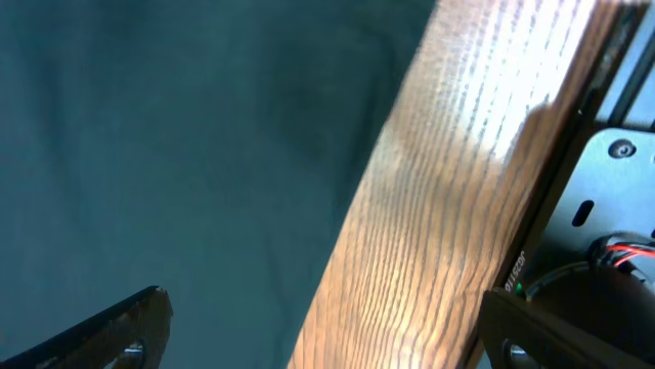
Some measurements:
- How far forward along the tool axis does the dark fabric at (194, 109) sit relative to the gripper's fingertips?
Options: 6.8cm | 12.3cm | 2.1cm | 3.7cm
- 12.3cm
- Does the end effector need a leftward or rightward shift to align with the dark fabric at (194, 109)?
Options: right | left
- left
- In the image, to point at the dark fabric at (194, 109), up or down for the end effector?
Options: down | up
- up
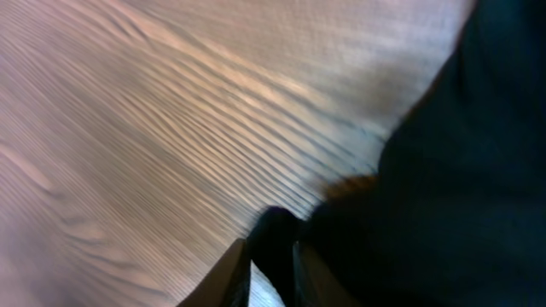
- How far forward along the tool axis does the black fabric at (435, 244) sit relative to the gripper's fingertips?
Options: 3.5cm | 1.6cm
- 1.6cm
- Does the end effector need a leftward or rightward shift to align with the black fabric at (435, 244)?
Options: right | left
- right
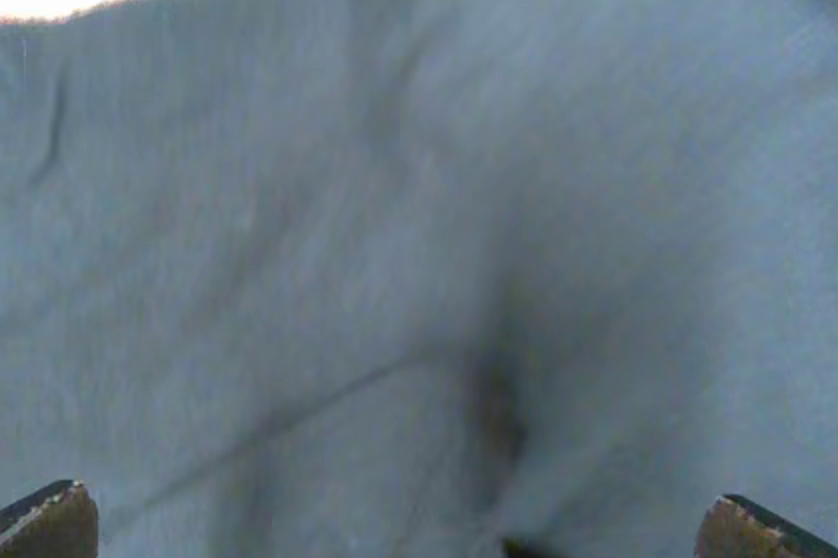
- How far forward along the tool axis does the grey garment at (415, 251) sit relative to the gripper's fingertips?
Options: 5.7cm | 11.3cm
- 11.3cm
